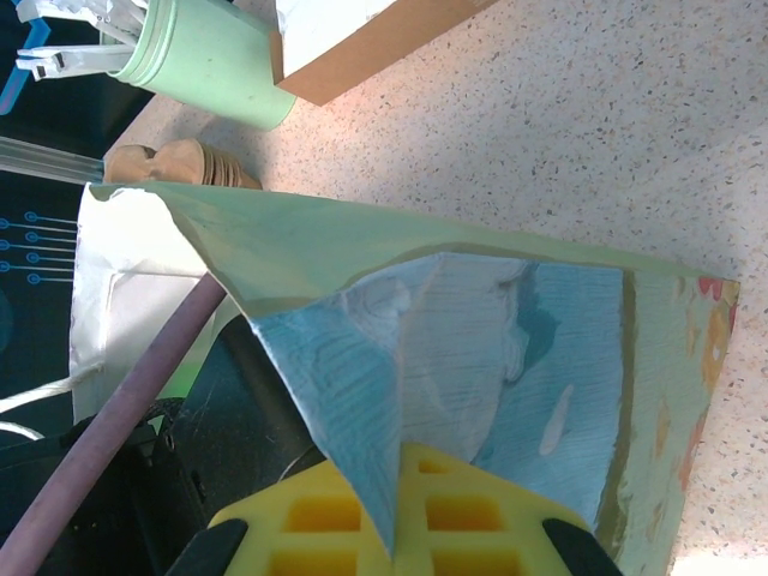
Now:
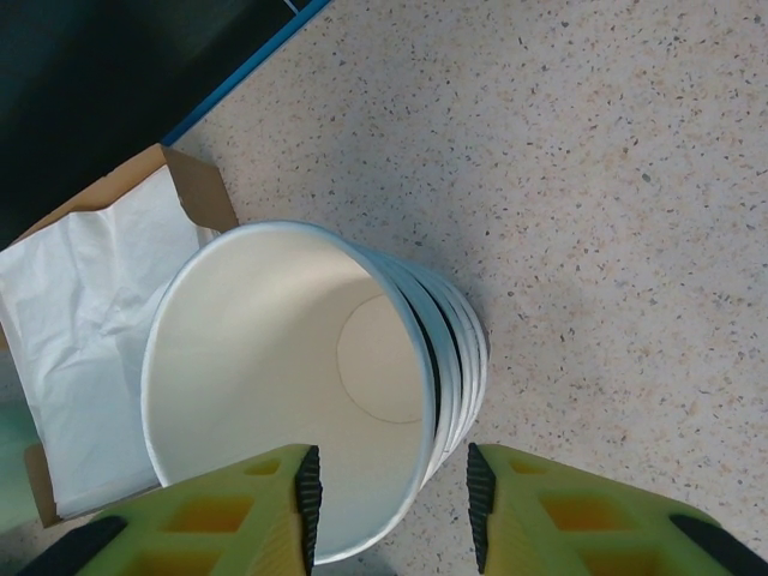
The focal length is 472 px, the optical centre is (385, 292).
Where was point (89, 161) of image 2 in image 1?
out of view
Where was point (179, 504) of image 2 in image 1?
on the gripper
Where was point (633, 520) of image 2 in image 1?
on the gripper
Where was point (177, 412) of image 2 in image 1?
out of view
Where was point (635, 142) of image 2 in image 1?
out of view
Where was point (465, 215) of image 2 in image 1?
out of view
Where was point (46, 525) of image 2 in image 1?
[276, 84]
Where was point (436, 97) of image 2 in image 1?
out of view
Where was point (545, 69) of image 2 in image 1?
out of view
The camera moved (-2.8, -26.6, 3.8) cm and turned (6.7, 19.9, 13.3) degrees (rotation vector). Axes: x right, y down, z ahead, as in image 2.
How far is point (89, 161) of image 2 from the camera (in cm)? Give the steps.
Same point in image 1: out of view, so can't triangulate
Estimated depth ≈ 38.0 cm
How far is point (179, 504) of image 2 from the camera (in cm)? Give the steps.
Same point in image 1: it moves with the camera, so can't triangulate
Estimated depth ≈ 6.7 cm
